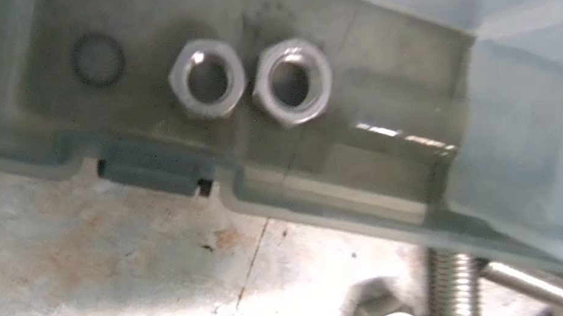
* **the silver nut @ (x=297, y=53) span across:** 1 in
